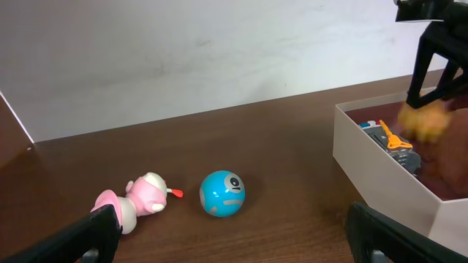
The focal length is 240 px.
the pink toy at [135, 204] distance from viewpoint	0.319 m
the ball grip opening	0.057 m
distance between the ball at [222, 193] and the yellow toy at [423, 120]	0.272 m
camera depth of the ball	0.286 m
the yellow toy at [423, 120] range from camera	0.301 m
